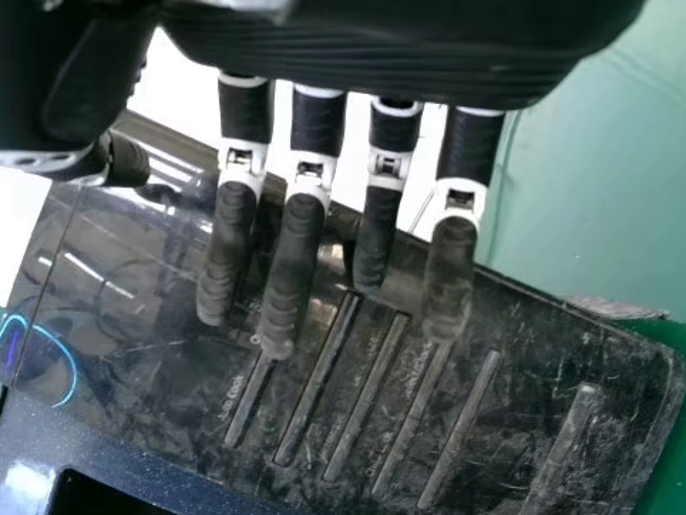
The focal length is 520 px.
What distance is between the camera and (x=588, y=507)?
17.9 centimetres

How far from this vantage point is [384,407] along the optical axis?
0.167 meters

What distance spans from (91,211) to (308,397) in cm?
9.2

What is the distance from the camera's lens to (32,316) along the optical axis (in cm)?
15.8

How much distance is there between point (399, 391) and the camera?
0.167 metres

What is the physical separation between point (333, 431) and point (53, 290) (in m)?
0.103

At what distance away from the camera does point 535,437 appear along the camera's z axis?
0.570ft

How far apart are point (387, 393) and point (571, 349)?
6.8 cm

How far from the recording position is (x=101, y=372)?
0.160 meters

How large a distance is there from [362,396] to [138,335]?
0.243 ft

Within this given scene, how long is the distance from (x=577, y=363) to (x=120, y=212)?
16.5 cm

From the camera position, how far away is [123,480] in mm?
186

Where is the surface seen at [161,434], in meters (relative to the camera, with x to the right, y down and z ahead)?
(-0.059, 0.059, 0.161)

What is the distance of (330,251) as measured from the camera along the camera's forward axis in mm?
162

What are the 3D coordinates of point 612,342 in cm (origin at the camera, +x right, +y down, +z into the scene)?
(9.9, 3.3, 17.6)

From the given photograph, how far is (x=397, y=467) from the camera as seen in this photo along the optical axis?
168 millimetres

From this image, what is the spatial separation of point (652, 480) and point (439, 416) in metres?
0.114

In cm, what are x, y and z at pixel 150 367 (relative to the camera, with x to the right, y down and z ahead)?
(-6.2, 3.7, 16.1)
